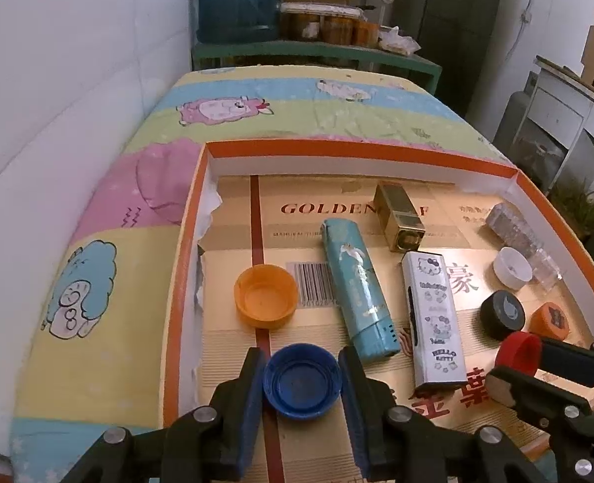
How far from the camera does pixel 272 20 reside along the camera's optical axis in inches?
29.77

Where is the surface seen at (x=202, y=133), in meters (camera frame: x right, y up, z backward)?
(-0.098, 0.114, -0.294)

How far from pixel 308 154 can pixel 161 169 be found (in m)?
0.125

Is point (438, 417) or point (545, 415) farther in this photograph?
point (438, 417)

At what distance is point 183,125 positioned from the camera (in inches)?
12.27

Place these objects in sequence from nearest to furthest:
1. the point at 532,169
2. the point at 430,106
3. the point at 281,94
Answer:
the point at 281,94
the point at 430,106
the point at 532,169

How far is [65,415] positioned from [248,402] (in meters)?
0.104

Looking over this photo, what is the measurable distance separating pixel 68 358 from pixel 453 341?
0.648ft

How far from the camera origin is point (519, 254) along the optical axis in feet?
0.580

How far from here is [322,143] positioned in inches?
8.67

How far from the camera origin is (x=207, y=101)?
0.372m

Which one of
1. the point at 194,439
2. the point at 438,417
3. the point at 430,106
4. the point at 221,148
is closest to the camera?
the point at 194,439

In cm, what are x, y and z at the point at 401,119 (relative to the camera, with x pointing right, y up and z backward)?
(13.8, 16.8, -37.2)

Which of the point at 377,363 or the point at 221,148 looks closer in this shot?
the point at 377,363

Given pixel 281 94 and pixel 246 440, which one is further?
pixel 281 94

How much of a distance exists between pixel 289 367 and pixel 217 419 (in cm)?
5.2

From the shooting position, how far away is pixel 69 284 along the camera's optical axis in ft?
0.491

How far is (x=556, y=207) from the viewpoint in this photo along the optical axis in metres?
0.946

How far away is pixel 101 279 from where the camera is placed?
6.11 inches

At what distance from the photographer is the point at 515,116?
48.03 inches

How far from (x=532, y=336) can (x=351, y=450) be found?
0.103 meters

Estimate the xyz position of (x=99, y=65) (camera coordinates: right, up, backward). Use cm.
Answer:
(-19.8, 18.6, -22.2)
